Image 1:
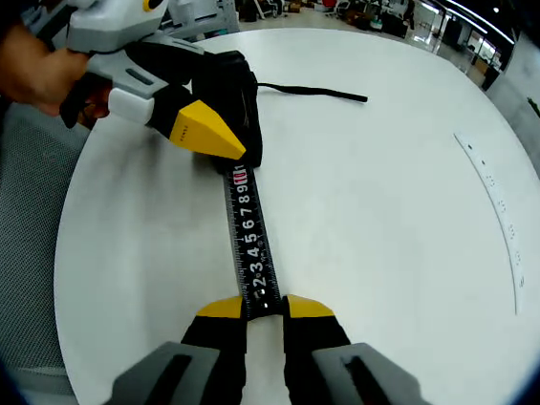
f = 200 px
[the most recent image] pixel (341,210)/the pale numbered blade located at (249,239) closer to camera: The pale numbered blade located at (249,239)
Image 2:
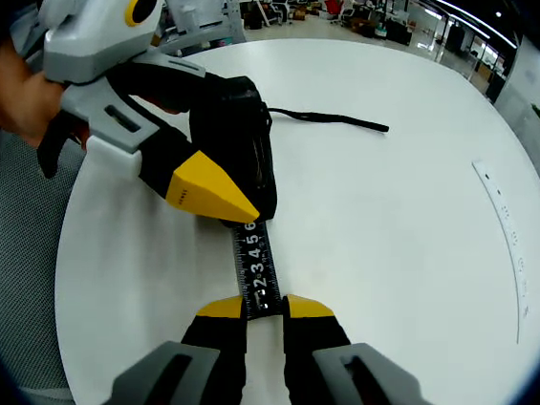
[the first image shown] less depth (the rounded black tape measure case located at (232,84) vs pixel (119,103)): Pixel (119,103)
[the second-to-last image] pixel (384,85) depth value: 24.4 cm
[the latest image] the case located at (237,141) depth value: 10.4 cm
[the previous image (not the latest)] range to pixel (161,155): 18.7 cm
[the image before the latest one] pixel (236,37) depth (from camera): 36.0 cm
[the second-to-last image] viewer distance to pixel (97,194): 17.1 cm
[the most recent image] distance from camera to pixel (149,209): 16.4 cm
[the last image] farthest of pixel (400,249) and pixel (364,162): Pixel (364,162)
